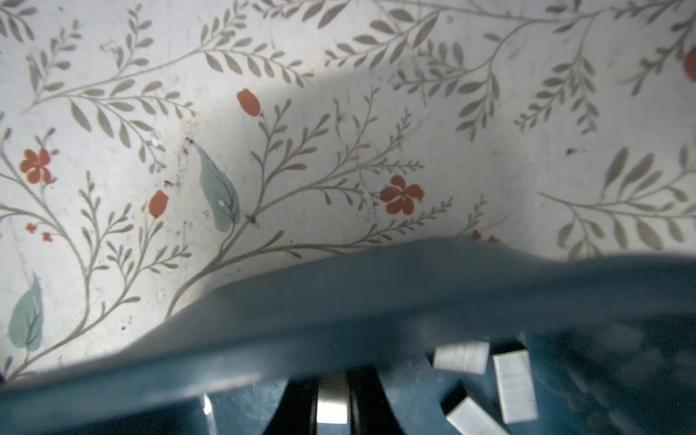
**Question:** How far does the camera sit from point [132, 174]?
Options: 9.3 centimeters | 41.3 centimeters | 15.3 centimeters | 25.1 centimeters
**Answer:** 9.3 centimeters

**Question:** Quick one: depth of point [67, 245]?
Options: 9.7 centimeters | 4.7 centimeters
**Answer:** 9.7 centimeters

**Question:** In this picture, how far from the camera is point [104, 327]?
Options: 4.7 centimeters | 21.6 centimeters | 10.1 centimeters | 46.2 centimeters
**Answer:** 10.1 centimeters

